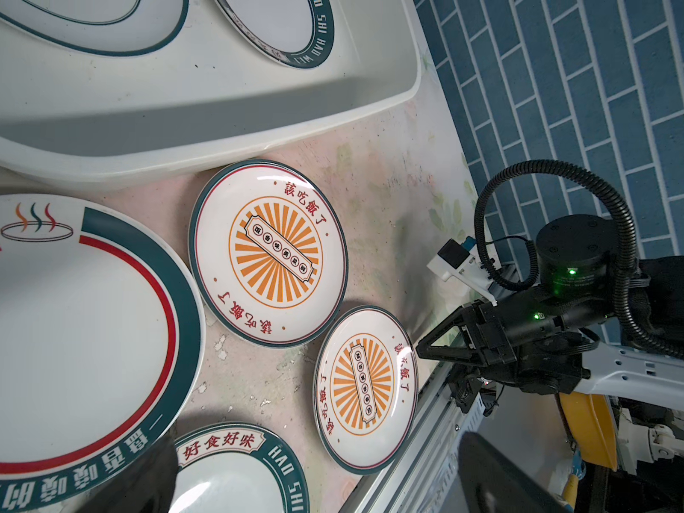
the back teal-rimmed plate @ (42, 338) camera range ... 17.0 centimeters
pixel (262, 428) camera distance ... 24.5 centimeters
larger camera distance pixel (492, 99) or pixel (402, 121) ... Pixel (492, 99)
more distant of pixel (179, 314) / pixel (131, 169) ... Pixel (179, 314)
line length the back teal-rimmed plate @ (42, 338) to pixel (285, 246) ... 20.6 centimeters
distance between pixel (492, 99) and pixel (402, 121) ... 27.7 centimeters
